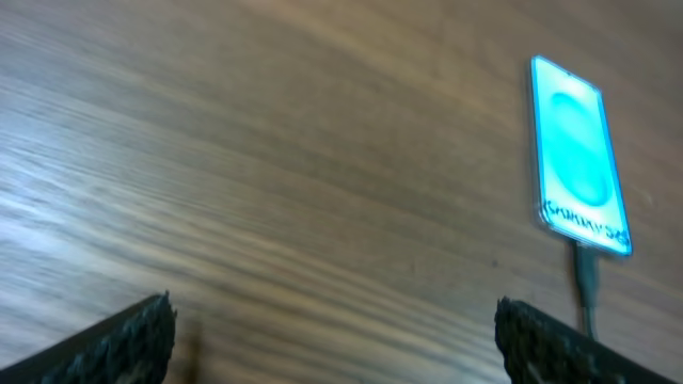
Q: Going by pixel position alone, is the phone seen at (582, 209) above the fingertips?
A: yes
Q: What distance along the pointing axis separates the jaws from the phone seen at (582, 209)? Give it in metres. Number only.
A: 0.114
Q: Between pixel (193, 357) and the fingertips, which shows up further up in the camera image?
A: the fingertips
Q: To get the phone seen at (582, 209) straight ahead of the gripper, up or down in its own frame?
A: down
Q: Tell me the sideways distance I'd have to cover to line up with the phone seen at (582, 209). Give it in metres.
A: 0.148 right
